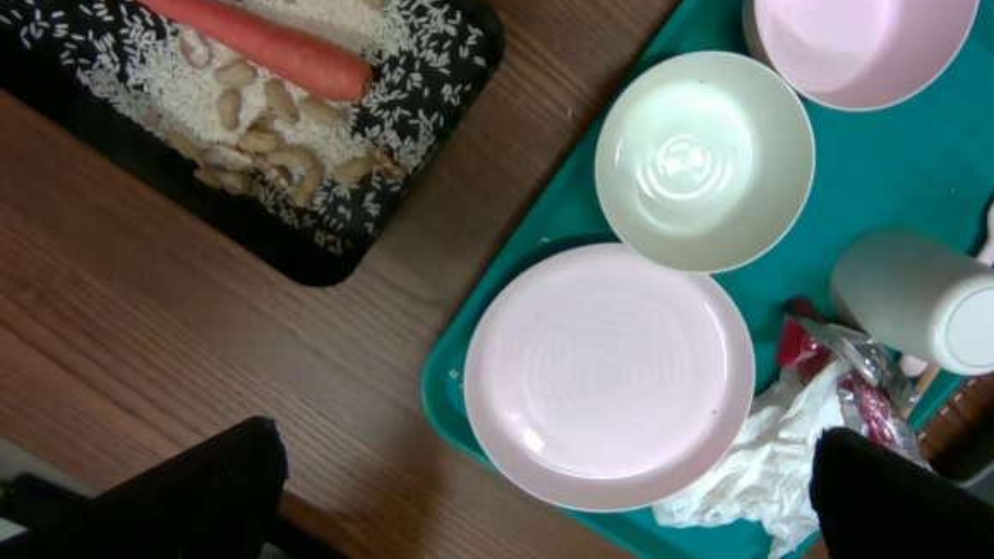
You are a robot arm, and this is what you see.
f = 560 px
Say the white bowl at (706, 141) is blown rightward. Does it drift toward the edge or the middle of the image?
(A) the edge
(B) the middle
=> A
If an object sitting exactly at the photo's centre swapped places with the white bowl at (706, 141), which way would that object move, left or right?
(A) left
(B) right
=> B
